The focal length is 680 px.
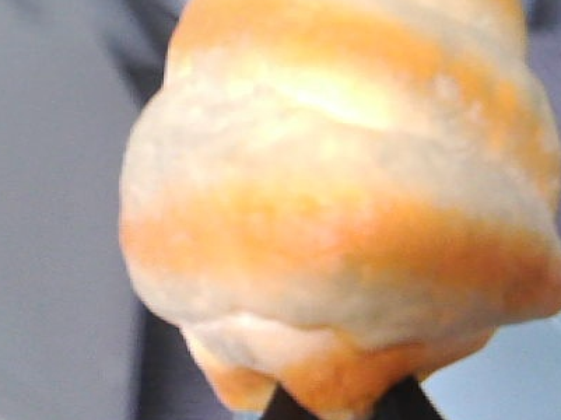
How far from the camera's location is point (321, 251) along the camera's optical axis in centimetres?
8.8

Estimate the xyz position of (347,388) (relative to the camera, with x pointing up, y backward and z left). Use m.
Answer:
(-0.025, -0.094, -0.009)

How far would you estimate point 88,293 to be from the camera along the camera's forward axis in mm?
297

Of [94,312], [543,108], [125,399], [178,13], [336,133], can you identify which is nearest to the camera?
[336,133]

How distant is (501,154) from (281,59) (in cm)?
3.6

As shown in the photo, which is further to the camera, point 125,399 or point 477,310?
point 125,399

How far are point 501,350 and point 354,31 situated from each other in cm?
28.1

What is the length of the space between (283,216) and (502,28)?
2.10 inches

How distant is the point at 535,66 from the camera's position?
1.448 feet

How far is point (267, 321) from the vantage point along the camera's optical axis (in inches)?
3.69

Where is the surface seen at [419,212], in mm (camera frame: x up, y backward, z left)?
(0, -90, -18)

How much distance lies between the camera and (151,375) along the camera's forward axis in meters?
0.368

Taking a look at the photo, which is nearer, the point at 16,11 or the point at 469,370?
the point at 16,11

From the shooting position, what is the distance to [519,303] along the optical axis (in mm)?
102

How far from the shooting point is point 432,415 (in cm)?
8.9

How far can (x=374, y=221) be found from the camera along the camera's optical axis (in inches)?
3.47

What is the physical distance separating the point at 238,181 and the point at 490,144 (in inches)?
1.50

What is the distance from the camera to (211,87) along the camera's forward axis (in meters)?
0.101

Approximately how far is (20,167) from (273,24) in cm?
17.6

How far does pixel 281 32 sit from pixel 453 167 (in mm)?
31

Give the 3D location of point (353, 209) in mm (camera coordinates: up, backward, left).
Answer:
(0, -88, -9)

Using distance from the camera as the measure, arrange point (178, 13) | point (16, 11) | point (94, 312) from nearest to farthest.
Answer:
point (16, 11) → point (94, 312) → point (178, 13)

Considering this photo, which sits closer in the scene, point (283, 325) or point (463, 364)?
point (283, 325)
